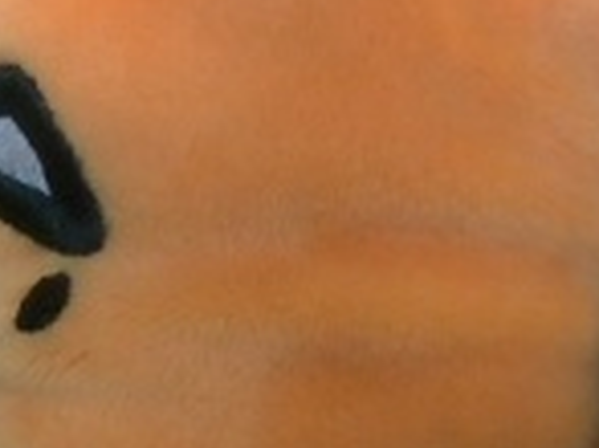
Give me the range from the camera to the toy seen at (x=336, y=6).
[1] 13.5 cm
[2] 9.1 cm
[3] 20.0 cm
Answer: [2] 9.1 cm
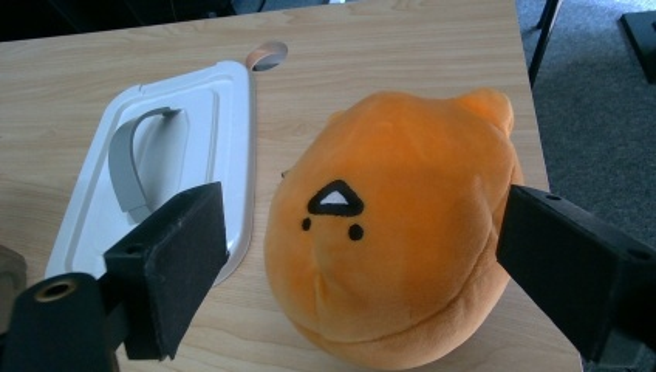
Give me the range from the camera to the white lid seen at (x=166, y=186).
[1] 28.4 cm
[2] 14.0 cm
[3] 57.4 cm
[4] 6.9 cm
Answer: [1] 28.4 cm
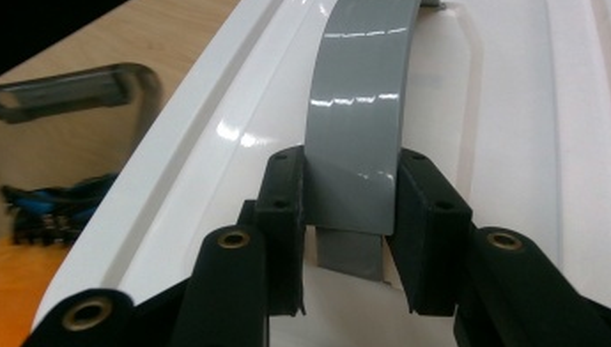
Give me the range from the camera to the point at (x=124, y=50).
[1] 6.3 cm
[2] 12.7 cm
[3] 50.7 cm
[4] 25.4 cm
Answer: [3] 50.7 cm
